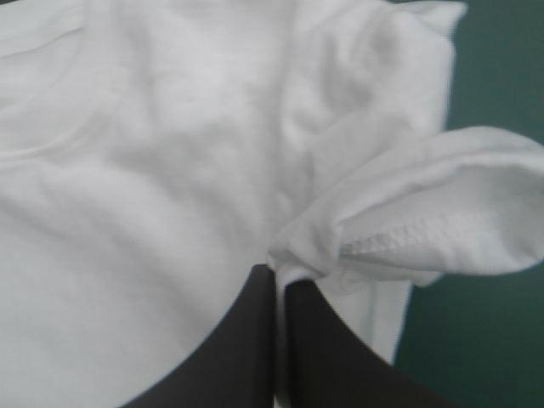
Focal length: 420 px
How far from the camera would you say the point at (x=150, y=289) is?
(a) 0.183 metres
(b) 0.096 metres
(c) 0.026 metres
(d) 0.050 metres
(a) 0.183 metres
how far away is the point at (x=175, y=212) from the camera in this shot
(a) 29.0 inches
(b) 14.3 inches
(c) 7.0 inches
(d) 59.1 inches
(c) 7.0 inches
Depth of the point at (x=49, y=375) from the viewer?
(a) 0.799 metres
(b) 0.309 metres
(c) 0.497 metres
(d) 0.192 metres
(d) 0.192 metres
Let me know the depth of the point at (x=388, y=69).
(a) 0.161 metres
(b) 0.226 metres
(a) 0.161 metres
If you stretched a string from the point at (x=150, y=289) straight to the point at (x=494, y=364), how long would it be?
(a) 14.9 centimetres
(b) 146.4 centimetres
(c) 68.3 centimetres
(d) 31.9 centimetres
(a) 14.9 centimetres
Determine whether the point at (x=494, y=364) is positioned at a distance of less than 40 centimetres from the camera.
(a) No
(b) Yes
(b) Yes
